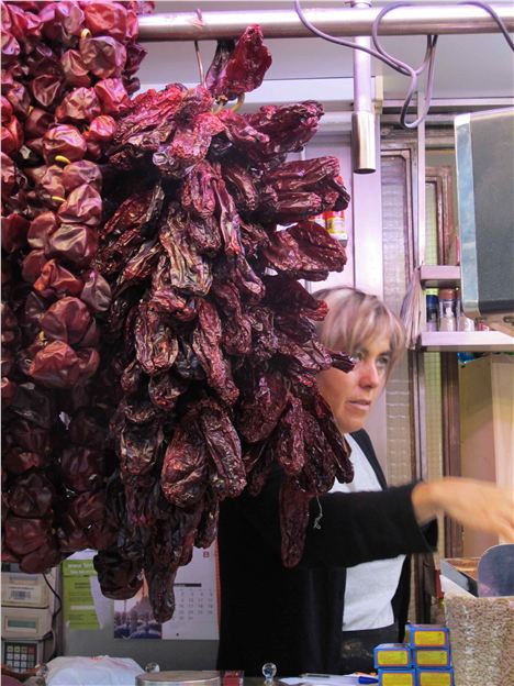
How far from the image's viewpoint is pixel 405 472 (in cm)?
215

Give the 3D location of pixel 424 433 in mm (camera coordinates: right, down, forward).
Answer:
(452, 244, 2150)

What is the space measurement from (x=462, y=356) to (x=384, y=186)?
53cm

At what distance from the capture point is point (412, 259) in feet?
7.25

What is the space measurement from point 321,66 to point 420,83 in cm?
27

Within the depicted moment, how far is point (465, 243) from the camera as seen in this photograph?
696 millimetres

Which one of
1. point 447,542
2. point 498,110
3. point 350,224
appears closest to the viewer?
point 498,110

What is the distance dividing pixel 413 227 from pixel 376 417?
1.79 feet

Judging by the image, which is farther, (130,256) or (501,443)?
(501,443)

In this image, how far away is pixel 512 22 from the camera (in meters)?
0.84

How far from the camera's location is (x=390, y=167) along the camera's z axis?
2.25m

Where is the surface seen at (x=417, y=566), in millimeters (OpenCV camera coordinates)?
(419, 582, 2076)

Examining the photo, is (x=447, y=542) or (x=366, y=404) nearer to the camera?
(x=366, y=404)

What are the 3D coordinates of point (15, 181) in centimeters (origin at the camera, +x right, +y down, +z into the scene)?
(-22, -15, 73)

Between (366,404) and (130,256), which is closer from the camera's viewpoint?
(130,256)

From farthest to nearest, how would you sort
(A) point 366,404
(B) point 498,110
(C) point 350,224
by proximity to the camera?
(C) point 350,224
(A) point 366,404
(B) point 498,110

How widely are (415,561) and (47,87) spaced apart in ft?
5.40

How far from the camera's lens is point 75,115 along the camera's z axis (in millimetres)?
757

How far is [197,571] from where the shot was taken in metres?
2.17

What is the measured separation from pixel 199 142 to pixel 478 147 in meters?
0.25

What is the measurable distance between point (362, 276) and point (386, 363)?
2.15ft

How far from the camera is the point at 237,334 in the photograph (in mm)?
723

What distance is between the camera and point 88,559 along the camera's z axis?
6.87 ft
